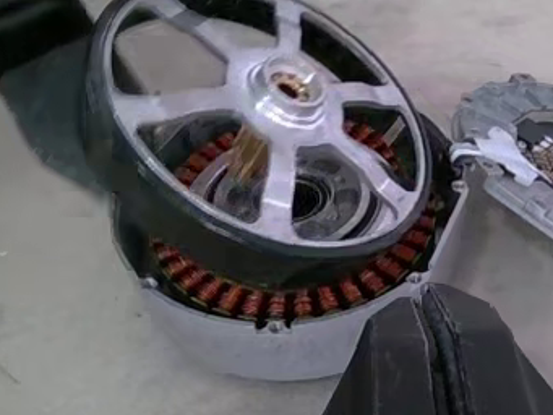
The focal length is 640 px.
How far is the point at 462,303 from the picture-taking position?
0.271 ft

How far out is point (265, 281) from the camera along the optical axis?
0.13 m

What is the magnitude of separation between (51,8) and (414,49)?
0.14m

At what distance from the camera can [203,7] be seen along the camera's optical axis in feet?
0.54

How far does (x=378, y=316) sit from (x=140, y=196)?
0.207 ft

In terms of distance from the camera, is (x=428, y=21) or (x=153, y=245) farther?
(x=428, y=21)

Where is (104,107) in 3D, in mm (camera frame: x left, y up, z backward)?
(33, 19, -131)

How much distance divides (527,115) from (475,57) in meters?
0.06

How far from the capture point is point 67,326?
0.17m

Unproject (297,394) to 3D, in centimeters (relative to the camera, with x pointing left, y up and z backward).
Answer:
(-0.5, -4.4, -14.6)

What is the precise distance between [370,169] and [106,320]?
79 mm

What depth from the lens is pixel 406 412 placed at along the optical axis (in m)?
0.06

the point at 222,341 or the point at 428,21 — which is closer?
the point at 222,341

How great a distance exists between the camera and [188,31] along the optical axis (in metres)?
0.16

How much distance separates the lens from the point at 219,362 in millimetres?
141

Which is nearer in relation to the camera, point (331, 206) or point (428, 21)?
point (331, 206)

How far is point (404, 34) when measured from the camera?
25.9 cm

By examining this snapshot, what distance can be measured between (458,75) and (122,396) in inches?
6.40

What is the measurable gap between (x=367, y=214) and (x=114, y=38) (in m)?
0.07

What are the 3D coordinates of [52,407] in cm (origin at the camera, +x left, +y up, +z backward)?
(5.2, -4.7, -15.3)

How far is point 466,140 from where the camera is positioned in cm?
16.3
